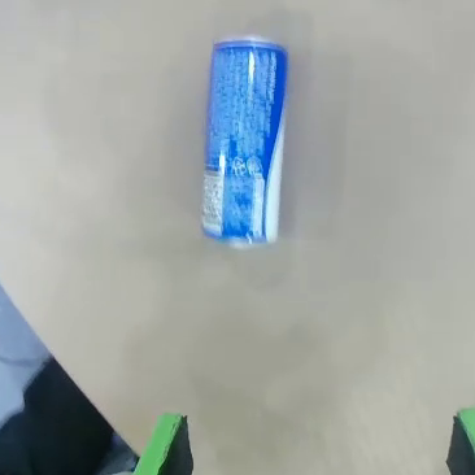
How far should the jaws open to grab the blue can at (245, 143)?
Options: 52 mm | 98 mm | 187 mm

52 mm

